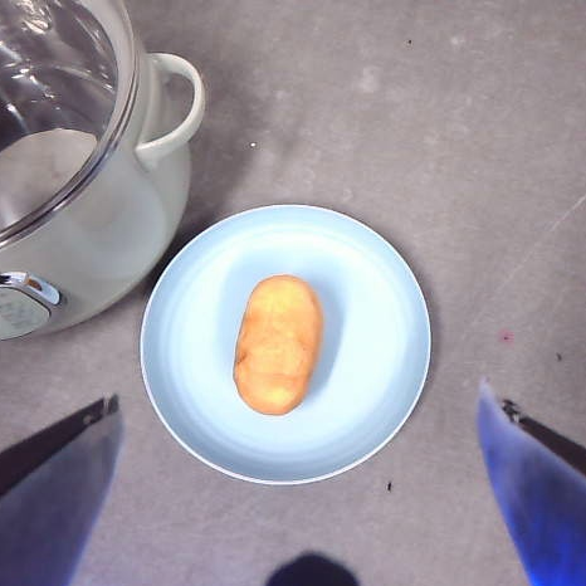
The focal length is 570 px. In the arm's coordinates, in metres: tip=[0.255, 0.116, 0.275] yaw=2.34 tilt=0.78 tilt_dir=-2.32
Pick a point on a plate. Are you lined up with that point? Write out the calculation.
Plate: pixel (374, 303)
Spot straight below the gripper: (318, 497)
Error right in the picture ≈ 0.041 m
Error up in the picture ≈ 0.134 m
Picture right, in the arm's axes = (cos(yaw), sin(yaw)) = (cos(2.34), sin(2.34)) = (-0.696, 0.718)
Picture up, in the arm's axes = (-sin(yaw), cos(yaw)) = (-0.718, -0.696)
Move = error right × picture right + error up × picture up = 0.041 × (-0.696, 0.718) + 0.134 × (-0.718, -0.696) = (-0.125, -0.064) m
New position = tip + move = (0.255, 0.116) + (-0.125, -0.064) = (0.130, 0.052) m
Distance to move = √((-0.125)² + (-0.064)²) = 0.140 m
Lined up (within 0.02 m)? 0.140 ≥ 0.02, so no
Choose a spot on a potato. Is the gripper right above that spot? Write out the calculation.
Potato: pixel (277, 343)
Spot straight below the gripper: (318, 497)
Error right in the picture ≈ -0.025 m
Error up in the picture ≈ 0.087 m
Picture right, in the arm's axes = (cos(yaw), sin(yaw)) = (cos(2.34), sin(2.34)) = (-0.696, 0.718)
Picture up, in the arm's axes = (-sin(yaw), cos(yaw)) = (-0.718, -0.696)
Move = error right × picture right + error up × picture up = -0.025 × (-0.696, 0.718) + 0.087 × (-0.718, -0.696) = (-0.045, -0.079) m
New position = tip + move = (0.255, 0.116) + (-0.045, -0.079) = (0.210, 0.037) m
Distance to move = √((-0.045)² + (-0.079)²) = 0.091 m
Lined up (within 0.02 m)? 0.091 ≥ 0.02, so no
